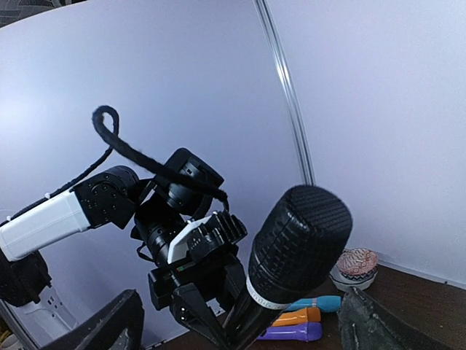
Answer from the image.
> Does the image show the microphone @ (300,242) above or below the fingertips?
Above
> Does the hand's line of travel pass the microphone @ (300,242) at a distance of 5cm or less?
Yes
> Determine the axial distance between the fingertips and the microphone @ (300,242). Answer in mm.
33
